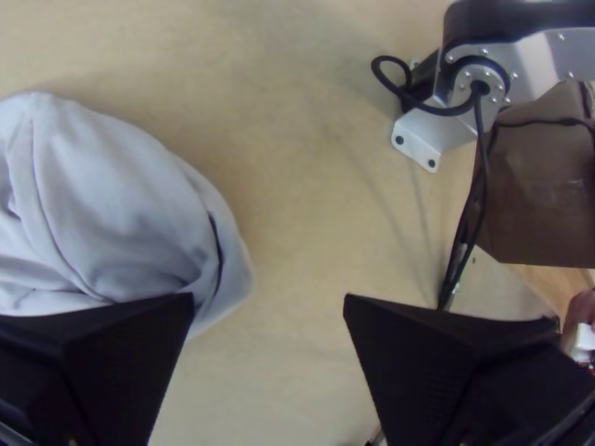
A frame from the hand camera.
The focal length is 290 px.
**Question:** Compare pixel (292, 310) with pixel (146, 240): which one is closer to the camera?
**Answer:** Pixel (146, 240)

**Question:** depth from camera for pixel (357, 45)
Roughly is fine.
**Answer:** 23 cm

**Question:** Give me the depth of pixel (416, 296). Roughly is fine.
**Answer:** 23 cm

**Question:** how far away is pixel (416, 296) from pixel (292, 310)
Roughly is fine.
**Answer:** 11 cm

